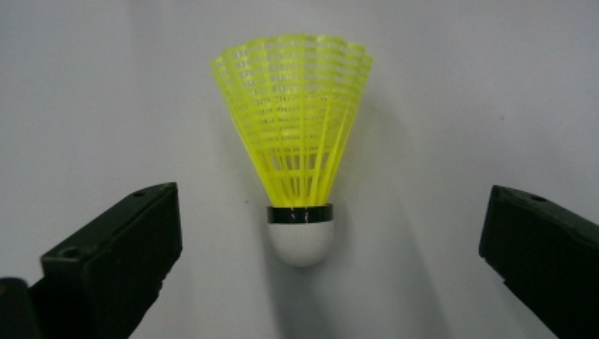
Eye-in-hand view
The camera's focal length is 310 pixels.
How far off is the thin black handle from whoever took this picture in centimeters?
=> Not in view.
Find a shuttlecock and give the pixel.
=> column 300, row 163
